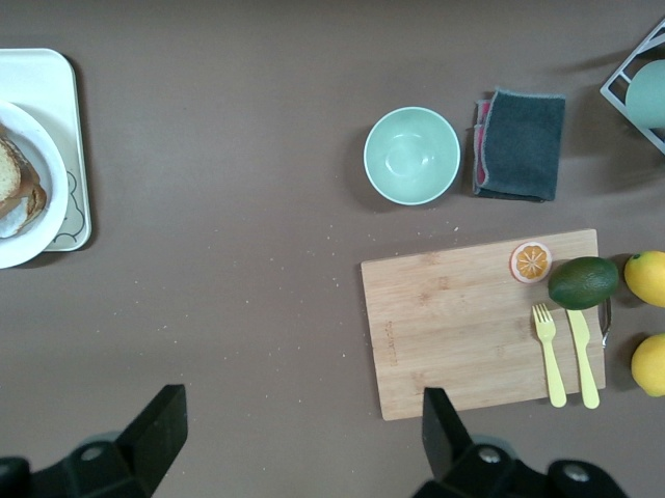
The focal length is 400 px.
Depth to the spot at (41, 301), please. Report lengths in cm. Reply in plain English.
The range from the camera to the spot at (41, 301) is 58.2 centimeters.

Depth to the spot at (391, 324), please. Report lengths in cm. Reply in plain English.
The range from the camera to the spot at (391, 324) is 57.2 centimeters.

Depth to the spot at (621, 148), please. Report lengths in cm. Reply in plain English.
The range from the camera to the spot at (621, 148) is 55.5 centimeters.

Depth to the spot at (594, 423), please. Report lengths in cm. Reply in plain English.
The range from the camera to the spot at (594, 423) is 60.6 centimeters.

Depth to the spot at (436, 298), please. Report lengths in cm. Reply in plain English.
The range from the camera to the spot at (436, 298) is 56.8 centimeters.

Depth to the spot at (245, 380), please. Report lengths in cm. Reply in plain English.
The range from the camera to the spot at (245, 380) is 59.8 centimeters.

